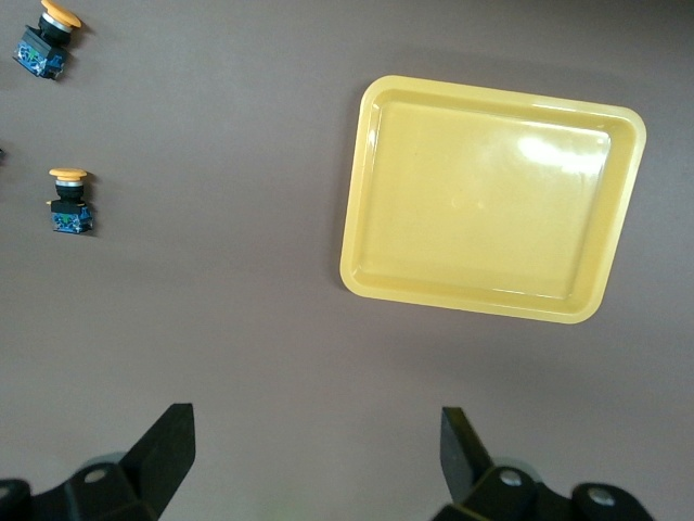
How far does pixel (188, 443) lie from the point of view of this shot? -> approximately 14.6 centimetres
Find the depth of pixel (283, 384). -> approximately 59.5 centimetres
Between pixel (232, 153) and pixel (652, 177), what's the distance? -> approximately 52.5 centimetres
